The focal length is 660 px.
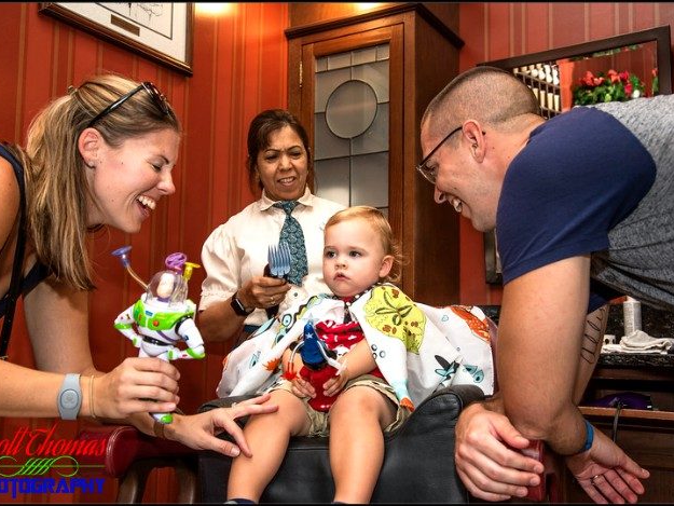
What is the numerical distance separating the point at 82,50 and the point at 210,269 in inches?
41.9

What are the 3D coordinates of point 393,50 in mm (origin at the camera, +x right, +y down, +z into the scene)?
(304, -1102, 3588)

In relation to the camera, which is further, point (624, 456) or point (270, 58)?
point (270, 58)

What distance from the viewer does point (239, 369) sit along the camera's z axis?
2.22 m

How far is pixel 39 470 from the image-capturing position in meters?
2.12

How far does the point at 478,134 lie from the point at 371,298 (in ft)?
2.07

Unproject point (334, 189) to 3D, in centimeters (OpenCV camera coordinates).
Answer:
(-1, -36, 373)

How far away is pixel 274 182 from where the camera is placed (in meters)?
2.96

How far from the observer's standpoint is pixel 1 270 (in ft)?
5.54

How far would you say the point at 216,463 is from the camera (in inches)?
69.7

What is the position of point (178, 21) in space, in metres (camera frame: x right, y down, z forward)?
(-0.78, -1.14, 3.22)

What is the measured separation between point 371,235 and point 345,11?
6.80ft

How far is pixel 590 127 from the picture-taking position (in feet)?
4.46

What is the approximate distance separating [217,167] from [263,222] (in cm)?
70

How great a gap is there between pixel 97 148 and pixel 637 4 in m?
2.97

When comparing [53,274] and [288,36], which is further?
[288,36]

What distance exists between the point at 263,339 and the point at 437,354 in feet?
1.94

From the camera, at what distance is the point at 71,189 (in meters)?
1.70

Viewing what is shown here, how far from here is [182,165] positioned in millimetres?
3280

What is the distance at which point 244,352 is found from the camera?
2240 millimetres

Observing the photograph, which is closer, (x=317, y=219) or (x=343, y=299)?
(x=343, y=299)

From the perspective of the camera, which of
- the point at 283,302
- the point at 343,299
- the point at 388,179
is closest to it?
the point at 343,299

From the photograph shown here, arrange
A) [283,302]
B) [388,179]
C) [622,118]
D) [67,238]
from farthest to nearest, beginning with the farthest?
[388,179] → [283,302] → [67,238] → [622,118]
